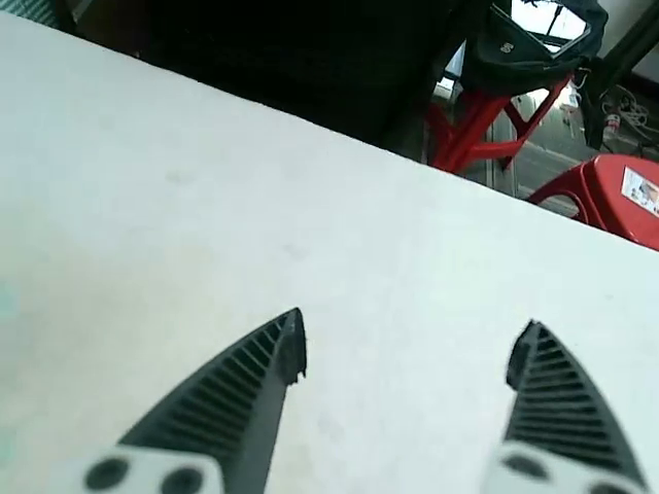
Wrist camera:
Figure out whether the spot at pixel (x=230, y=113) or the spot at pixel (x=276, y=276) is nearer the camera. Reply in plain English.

Between the spot at pixel (x=276, y=276) and the spot at pixel (x=230, y=113), the one that comes first in depth is the spot at pixel (x=276, y=276).

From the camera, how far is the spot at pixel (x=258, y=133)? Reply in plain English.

The spot at pixel (x=258, y=133) appears at a camera distance of 450 millimeters.

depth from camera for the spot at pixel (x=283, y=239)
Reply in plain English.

From the viewpoint of this photo, the spot at pixel (x=283, y=239) is 395 millimeters away.

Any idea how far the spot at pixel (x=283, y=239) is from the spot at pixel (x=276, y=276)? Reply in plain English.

The vector from the spot at pixel (x=283, y=239) to the spot at pixel (x=276, y=276) has a length of 36 millimeters.

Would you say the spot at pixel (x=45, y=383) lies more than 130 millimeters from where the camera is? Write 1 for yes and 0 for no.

1

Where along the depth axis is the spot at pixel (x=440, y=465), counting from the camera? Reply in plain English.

The picture puts the spot at pixel (x=440, y=465) at a depth of 335 millimeters.

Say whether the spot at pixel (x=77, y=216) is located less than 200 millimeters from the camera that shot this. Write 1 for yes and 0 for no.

0

